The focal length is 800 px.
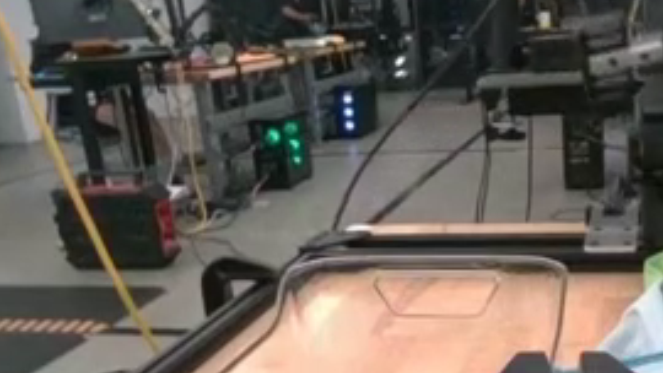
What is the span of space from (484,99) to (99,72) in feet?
11.90

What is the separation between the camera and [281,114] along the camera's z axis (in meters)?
5.67

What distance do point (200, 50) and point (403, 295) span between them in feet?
15.52

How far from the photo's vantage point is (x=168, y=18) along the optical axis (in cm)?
495.5

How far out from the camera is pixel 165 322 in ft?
10.62

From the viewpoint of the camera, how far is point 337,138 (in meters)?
6.12

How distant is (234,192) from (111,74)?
1.05m

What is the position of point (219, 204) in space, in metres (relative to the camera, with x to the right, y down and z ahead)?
(-0.647, 0.121, 5.052)

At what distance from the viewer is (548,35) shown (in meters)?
1.24

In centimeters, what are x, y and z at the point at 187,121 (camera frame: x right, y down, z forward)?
(-82.7, -37.9, 508.6)

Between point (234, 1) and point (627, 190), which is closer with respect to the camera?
point (627, 190)

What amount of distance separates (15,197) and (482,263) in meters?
5.42

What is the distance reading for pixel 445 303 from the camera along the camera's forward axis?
2.305 ft

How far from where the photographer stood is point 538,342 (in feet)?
1.93

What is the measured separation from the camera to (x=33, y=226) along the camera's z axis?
5034 millimetres

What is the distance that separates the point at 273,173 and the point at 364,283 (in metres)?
4.76

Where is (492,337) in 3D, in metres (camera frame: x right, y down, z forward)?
(0.127, 0.119, 0.613)

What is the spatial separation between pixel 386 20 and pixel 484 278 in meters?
4.99

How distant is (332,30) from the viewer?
5716 mm
